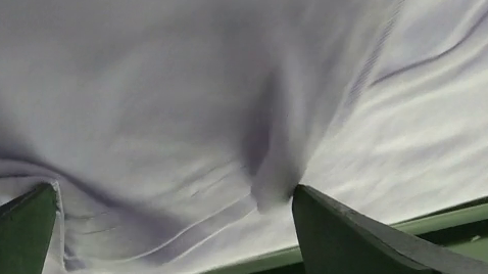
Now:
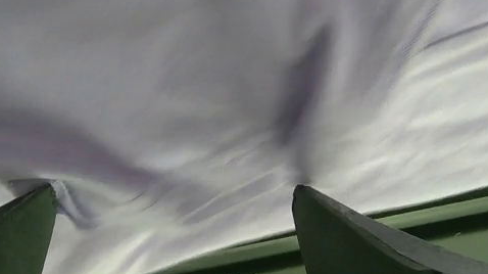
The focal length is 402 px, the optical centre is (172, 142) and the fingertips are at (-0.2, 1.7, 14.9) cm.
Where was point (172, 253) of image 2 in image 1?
out of view
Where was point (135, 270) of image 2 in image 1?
out of view
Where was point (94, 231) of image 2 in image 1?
[69, 262]
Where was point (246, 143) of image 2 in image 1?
[209, 176]
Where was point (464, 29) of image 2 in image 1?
[414, 63]
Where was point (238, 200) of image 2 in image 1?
[208, 230]
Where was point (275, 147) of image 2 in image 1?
[238, 179]
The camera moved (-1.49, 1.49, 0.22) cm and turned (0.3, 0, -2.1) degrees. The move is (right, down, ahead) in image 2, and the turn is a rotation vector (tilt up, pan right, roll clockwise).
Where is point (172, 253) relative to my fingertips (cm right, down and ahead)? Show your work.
Match in image 1: out of view, so can't triangulate
Depth by eye ≈ 19.1 cm
Right of the camera = (x - centre x) * depth / focal length = (172 - 172) * 19.1 / 402 = 0.0 cm
Down from the camera = (y - centre y) * depth / focal length = (253 - 142) * 19.1 / 402 = 5.3 cm
Offset = (right, down, depth) - fingertips = (0.0, 5.3, 19.1) - (-0.2, 1.7, 14.9) = (0.2, 3.6, 4.2) cm
Between the fingers? no
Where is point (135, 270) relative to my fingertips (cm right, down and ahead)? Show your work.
Match in image 1: out of view, so can't triangulate
Depth by eye ≈ 19.5 cm
Right of the camera = (x - centre x) * depth / focal length = (135 - 172) * 19.5 / 402 = -1.8 cm
Down from the camera = (y - centre y) * depth / focal length = (270 - 142) * 19.5 / 402 = 6.2 cm
Offset = (right, down, depth) - fingertips = (-1.8, 6.2, 19.5) - (-0.2, 1.7, 14.9) = (-1.6, 4.5, 4.6) cm
Between the fingers? no
